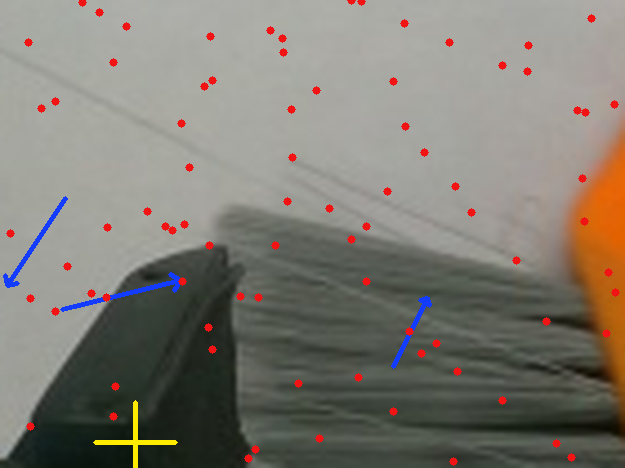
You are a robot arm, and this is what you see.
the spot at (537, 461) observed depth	13.4 cm
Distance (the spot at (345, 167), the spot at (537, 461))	7.0 cm
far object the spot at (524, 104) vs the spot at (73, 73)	the spot at (73, 73)
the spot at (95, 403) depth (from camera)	7.3 cm
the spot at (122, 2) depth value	22.1 cm
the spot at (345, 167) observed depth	18.2 cm
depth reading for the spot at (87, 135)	20.2 cm
